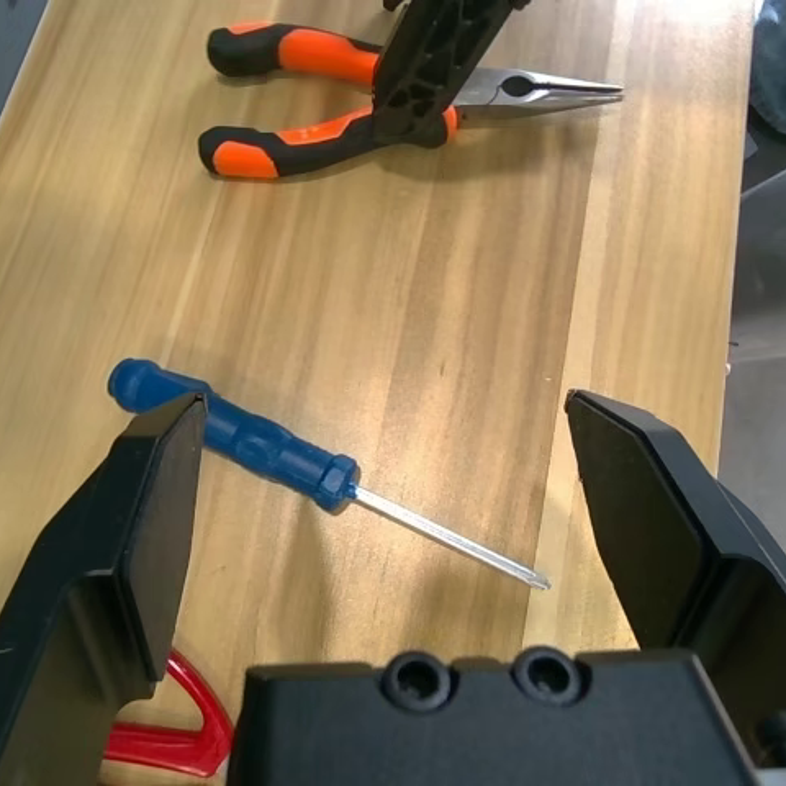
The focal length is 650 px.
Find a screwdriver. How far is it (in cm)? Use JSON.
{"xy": [246, 438], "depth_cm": 20.7}
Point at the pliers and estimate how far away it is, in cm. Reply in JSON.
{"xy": [257, 48], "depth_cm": 24.7}
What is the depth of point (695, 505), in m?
0.089
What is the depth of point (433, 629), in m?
0.207
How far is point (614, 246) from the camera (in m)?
0.238
